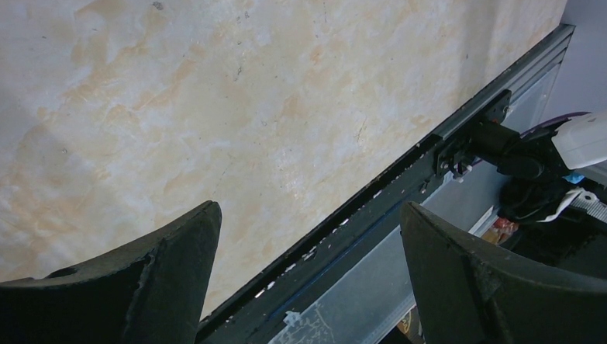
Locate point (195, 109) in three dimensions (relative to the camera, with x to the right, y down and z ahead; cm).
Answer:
(-7.7, -4.5, 24.0)

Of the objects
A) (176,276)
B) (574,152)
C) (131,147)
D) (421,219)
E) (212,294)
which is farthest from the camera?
(574,152)

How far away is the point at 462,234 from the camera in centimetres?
10.3

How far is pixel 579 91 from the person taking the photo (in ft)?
2.262

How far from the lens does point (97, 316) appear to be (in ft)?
0.212

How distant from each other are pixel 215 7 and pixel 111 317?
19.7cm

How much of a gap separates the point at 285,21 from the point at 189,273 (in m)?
0.200

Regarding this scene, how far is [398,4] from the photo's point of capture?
0.311 metres

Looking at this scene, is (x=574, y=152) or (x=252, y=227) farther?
(x=574, y=152)

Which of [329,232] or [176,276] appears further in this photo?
[329,232]

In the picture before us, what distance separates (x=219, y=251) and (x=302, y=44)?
8.20 inches

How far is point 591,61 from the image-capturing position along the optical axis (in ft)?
2.101

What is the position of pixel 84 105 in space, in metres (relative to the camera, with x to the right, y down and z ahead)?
(-0.128, -0.039, 0.196)

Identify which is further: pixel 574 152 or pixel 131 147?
pixel 574 152

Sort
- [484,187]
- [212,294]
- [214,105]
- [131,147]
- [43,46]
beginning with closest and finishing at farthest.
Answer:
[43,46]
[131,147]
[214,105]
[212,294]
[484,187]

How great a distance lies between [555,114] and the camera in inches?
29.90

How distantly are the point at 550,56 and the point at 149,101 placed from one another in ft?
2.399

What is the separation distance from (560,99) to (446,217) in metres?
0.374

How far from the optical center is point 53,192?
0.209m

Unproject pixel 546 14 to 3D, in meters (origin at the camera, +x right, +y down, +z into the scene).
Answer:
(0.394, -0.255, 0.525)

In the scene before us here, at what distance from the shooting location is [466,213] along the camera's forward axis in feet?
2.569

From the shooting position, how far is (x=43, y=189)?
20.5cm

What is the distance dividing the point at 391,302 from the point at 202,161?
646 millimetres
